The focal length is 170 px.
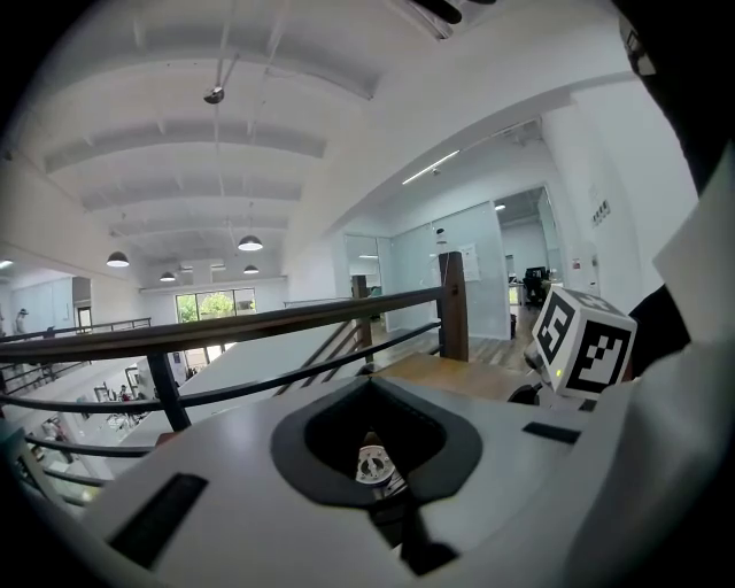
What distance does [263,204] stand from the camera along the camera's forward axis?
3.666 metres

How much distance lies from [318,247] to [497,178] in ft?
12.111

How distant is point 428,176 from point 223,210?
4822 mm

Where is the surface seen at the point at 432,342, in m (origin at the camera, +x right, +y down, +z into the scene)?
(1.169, 0.915, 3.017)

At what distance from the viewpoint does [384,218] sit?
4166 mm

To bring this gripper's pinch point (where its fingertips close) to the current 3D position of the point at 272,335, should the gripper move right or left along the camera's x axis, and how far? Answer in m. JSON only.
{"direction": "left", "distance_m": 0.308}

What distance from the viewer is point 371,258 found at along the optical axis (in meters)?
4.238

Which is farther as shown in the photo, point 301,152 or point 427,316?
point 427,316

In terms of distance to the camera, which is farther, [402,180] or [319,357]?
[319,357]

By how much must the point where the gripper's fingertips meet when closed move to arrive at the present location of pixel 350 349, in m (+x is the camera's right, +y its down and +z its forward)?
(-0.256, 0.739, 2.240)

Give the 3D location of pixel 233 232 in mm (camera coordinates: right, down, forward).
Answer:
(-3987, -1794, 4229)

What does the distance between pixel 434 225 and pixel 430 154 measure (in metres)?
2.271

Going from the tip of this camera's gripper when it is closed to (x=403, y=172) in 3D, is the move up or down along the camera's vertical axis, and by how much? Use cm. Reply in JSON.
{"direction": "up", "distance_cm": 124.3}

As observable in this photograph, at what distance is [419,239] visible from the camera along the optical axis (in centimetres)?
365.7

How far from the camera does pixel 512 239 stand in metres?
4.638

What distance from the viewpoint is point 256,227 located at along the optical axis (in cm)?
426.4

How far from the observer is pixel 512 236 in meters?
4.621

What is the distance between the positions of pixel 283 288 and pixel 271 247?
4.947ft

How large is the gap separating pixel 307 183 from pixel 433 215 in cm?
282.1

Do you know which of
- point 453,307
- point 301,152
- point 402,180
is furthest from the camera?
point 301,152

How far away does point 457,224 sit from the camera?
297.0 cm

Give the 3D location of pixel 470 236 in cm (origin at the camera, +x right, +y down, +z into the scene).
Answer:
(185.3, -104.4, 282.4)

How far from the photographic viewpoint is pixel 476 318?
2934mm

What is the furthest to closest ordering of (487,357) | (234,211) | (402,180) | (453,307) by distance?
(234,211), (487,357), (402,180), (453,307)

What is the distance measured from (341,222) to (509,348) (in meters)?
3.249

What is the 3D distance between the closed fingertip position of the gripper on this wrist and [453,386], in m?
0.494
